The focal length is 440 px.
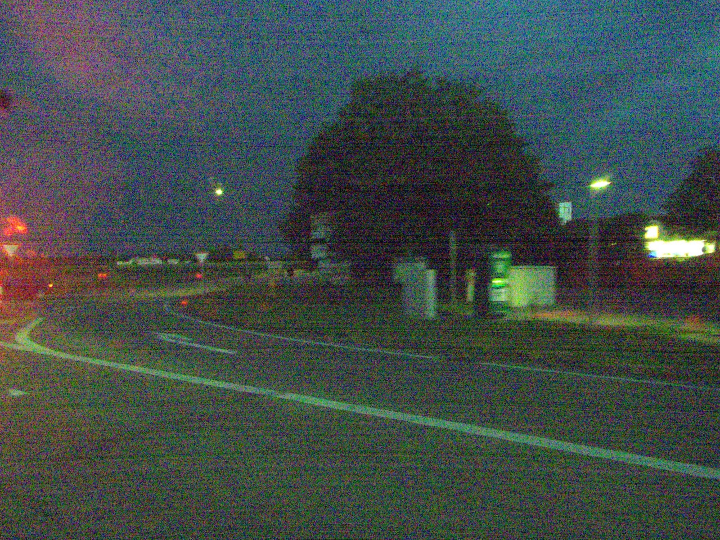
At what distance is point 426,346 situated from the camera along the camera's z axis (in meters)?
9.25

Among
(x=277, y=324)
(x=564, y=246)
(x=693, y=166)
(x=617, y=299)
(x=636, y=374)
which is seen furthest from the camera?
(x=693, y=166)

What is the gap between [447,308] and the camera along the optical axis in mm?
17584

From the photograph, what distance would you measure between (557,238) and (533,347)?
1148 inches

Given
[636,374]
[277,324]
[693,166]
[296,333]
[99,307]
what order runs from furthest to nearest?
[693,166] > [99,307] > [277,324] > [296,333] > [636,374]

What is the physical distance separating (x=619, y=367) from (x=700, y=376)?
105cm

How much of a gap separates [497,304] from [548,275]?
8.03m

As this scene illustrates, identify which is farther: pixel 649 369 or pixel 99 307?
pixel 99 307

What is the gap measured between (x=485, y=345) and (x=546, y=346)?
1303mm

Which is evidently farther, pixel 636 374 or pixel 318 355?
pixel 318 355

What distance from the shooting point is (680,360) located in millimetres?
8236

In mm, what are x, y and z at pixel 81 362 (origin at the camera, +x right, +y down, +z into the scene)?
(-5018, 1593, 7654)

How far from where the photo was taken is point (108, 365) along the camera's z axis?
7.39 m

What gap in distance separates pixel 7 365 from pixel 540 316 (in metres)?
15.3

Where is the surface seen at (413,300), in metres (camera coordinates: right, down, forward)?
(1.93, 1.08, 16.11)

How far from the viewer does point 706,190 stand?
35626 millimetres

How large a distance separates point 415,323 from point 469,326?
156 centimetres

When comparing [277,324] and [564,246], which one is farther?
[564,246]

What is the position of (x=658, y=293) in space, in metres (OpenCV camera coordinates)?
(17.85, 1.34, 27.58)

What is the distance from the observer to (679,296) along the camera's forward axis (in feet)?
84.6

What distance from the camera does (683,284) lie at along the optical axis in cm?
2629

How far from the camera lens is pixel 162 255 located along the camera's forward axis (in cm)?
2310

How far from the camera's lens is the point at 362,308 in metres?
19.0
